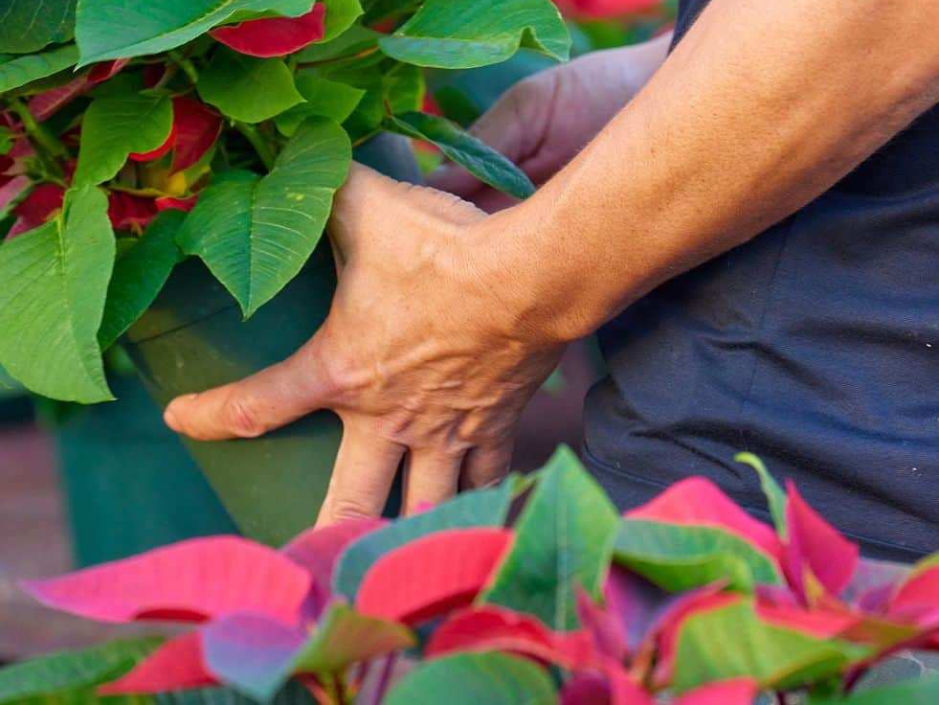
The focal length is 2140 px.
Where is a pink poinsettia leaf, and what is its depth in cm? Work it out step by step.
Position in the image: (182, 584)
Opposite edges: (29, 592), (310, 578)
Size in pixels = √((310 - 29)² + (592 - 578)²) = 281 px
Real size ≈ 8.6 cm
Distance = focal length · real size / size in pixels = 2140 · 8.6 / 281 = 65.5 cm
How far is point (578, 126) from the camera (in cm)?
119.5
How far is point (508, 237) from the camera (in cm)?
91.6
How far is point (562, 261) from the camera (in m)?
0.899
